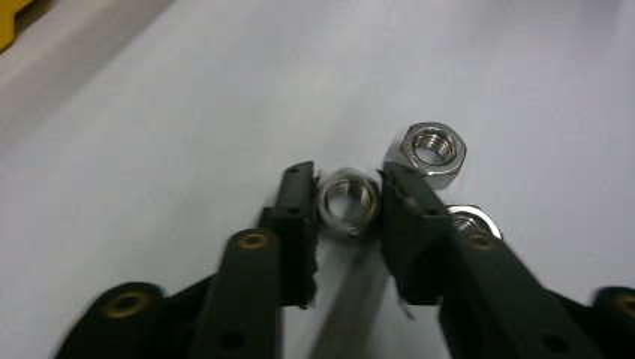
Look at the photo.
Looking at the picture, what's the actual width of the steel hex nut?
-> 19 millimetres
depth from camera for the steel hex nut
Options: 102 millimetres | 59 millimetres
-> 102 millimetres
